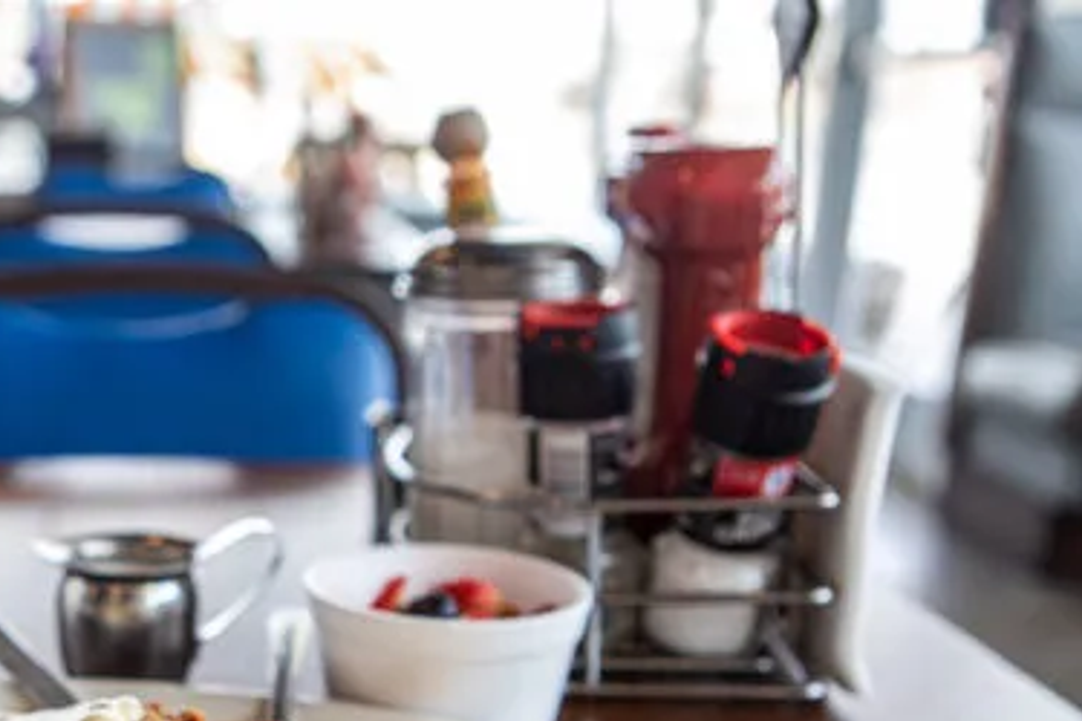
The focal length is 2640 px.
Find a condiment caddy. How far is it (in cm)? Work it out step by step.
Location: (630, 607)
Opposite edges: (376, 474), (826, 682)
Size in the image = sqrt((826 - 376)^2 + (682 - 474)^2) = 496 px
Physical size: about 15.6 cm
Depth = focal length * physical size / size in the image = 2640 * 15.6 / 496 = 83.0 cm
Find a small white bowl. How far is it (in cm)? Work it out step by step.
Location: (457, 647)
Opposite edges: (315, 615), (572, 656)
Size in the image = sqrt((572 - 315)^2 + (656 - 615)^2) = 260 px
Physical size: about 7.4 cm
Depth = focal length * physical size / size in the image = 2640 * 7.4 / 260 = 75.1 cm
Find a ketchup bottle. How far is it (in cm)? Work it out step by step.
Location: (691, 278)
Opposite edges: (647, 494), (717, 148)
Size in the image = sqrt((717 - 647)^2 + (494 - 148)^2) = 353 px
Physical size: about 11.2 cm
Depth = focal length * physical size / size in the image = 2640 * 11.2 / 353 = 83.8 cm
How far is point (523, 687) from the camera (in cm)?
74.9
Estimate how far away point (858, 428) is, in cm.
80.0
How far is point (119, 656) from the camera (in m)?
0.80
